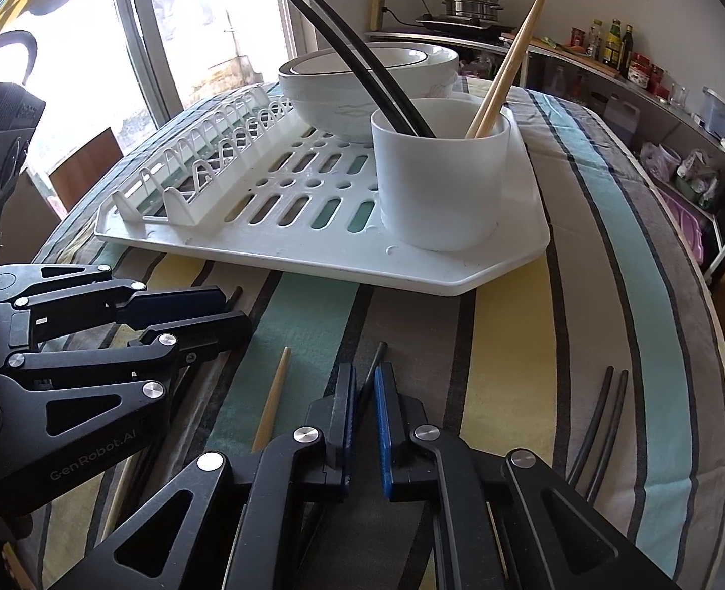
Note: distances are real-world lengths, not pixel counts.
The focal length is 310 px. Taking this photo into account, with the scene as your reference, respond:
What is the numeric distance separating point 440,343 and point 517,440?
0.056m

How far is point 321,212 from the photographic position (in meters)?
0.187

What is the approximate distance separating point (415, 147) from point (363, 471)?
5.05 inches

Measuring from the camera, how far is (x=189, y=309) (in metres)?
0.137

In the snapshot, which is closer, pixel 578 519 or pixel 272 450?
pixel 578 519

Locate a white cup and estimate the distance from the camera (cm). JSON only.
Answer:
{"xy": [439, 179], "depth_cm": 12.0}

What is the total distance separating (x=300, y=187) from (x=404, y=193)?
0.100m

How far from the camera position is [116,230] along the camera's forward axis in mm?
205

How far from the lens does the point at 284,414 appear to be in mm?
121

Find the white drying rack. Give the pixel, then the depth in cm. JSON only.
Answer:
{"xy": [324, 255], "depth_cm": 15.7}

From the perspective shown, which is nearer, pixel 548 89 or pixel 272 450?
pixel 272 450

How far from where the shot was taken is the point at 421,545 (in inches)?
3.37

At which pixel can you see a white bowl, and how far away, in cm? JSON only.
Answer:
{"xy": [331, 96], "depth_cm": 18.3}

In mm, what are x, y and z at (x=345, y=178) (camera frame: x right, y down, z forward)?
(-12, -82, 208)

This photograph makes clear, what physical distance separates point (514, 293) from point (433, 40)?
128.5cm

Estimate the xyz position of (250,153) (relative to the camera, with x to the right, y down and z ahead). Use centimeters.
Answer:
(-9.6, -12.2, 23.4)

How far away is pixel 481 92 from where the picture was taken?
0.336m

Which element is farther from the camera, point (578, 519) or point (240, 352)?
point (240, 352)

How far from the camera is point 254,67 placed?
93.94 inches

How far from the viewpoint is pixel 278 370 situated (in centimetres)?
13.1

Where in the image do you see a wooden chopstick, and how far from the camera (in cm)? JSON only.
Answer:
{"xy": [271, 401], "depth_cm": 12.2}
